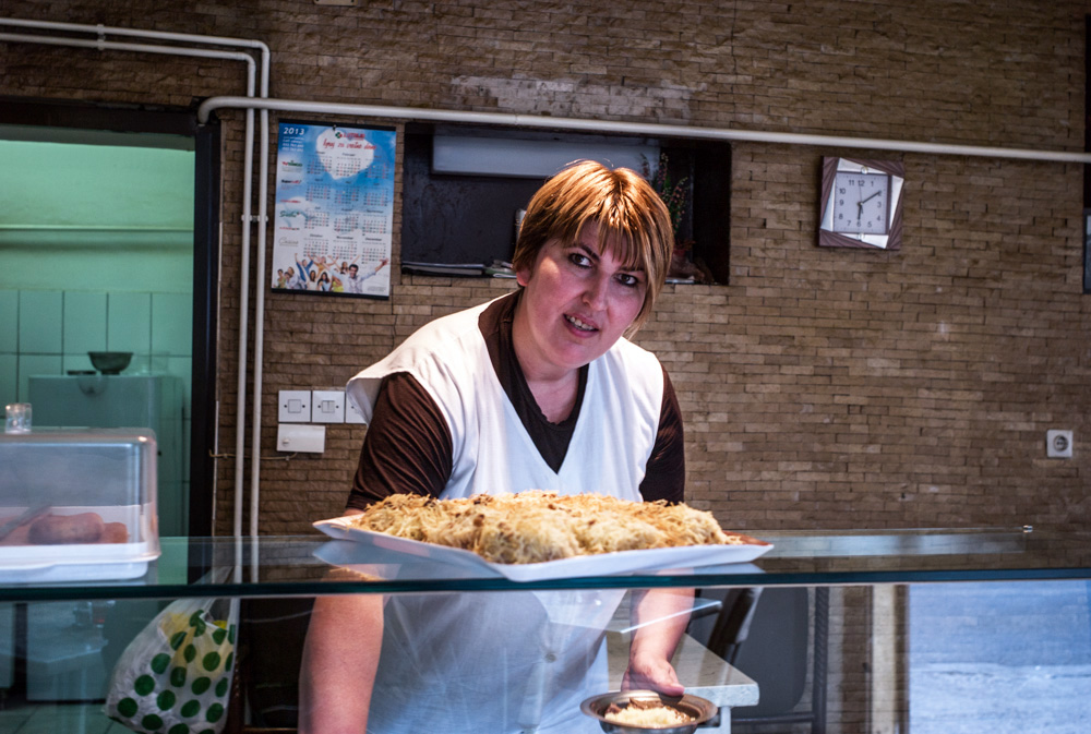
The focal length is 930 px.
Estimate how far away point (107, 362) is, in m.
4.889
